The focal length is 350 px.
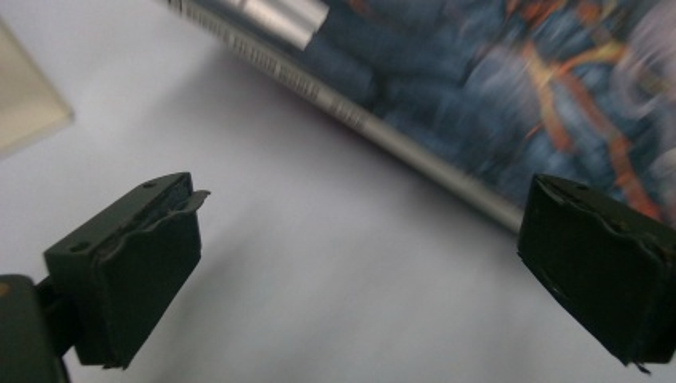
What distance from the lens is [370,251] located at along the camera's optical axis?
0.12 m

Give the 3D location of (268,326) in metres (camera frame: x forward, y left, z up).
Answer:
(0.103, 0.021, -0.040)

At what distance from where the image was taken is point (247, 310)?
4.11 inches

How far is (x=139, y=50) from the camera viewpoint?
0.14 metres

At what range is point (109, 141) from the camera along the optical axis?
122 mm

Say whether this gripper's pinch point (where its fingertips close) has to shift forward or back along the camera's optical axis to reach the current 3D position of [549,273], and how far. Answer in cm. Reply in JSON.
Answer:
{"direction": "back", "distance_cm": 3.0}

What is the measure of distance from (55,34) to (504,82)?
0.17m

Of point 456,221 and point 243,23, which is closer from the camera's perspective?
point 243,23

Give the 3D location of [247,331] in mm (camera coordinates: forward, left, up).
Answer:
(102, 27, -41)

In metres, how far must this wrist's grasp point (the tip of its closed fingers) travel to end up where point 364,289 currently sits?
0.03

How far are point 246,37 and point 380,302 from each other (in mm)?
92

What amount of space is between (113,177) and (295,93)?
0.239 feet

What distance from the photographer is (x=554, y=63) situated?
0.12m

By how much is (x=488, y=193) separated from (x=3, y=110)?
167mm

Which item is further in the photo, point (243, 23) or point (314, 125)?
point (314, 125)

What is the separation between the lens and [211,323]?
0.10 m

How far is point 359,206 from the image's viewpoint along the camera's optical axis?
0.406 ft

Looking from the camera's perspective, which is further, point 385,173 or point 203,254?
point 385,173

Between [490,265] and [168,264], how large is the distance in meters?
0.10

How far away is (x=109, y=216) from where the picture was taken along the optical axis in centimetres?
6.6

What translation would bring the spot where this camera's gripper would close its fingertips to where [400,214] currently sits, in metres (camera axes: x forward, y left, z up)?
(0.013, -0.013, -0.006)

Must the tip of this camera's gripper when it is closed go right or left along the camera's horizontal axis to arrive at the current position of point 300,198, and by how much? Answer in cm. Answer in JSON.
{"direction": "left", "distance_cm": 2.3}

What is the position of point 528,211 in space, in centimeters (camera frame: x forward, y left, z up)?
(8.7, -4.8, -0.5)

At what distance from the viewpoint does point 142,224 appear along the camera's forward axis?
0.07 metres

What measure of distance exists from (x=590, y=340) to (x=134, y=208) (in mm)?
141
